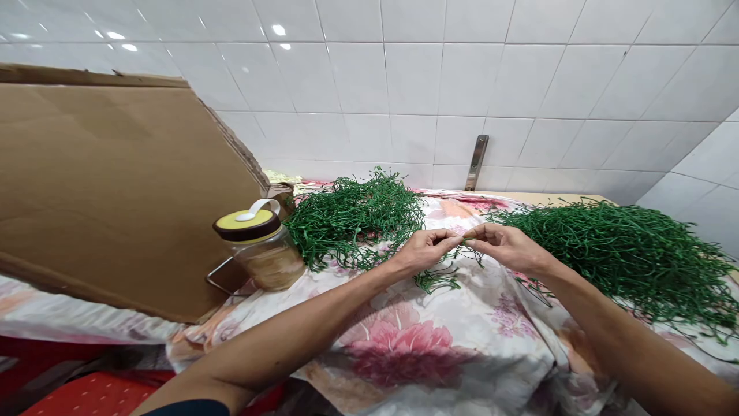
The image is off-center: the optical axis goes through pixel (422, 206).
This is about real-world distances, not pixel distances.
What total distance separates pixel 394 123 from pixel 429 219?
16.35 inches

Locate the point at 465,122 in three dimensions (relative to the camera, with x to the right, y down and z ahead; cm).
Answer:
(13.3, -34.6, 57.5)

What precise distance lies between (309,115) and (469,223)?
2.161 feet

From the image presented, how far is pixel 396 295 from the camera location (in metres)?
0.32

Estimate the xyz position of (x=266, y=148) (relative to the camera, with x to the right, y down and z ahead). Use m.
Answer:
(-0.568, -0.286, 0.677)

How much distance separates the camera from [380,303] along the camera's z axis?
0.31 meters

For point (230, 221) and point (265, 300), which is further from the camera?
point (265, 300)

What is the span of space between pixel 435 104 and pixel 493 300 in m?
0.65

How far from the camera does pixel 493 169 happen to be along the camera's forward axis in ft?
2.26

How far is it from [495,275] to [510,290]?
4.0cm

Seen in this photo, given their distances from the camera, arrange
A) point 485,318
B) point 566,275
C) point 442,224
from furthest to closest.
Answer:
point 442,224, point 485,318, point 566,275

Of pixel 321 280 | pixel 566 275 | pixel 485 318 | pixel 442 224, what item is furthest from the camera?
pixel 442 224

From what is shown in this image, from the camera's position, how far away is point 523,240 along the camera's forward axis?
27.1 centimetres

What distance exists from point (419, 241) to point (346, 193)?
290 mm

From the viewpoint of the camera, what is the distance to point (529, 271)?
25.2 cm

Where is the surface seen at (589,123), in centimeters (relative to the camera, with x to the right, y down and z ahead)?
(49.6, -33.4, 55.8)

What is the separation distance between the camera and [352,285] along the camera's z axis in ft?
0.85

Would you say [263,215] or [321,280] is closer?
[263,215]

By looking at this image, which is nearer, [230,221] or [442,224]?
[230,221]

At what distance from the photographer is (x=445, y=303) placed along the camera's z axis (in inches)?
12.10

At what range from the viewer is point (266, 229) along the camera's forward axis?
0.26 metres

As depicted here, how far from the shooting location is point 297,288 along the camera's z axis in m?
0.32

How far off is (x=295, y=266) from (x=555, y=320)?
0.44m
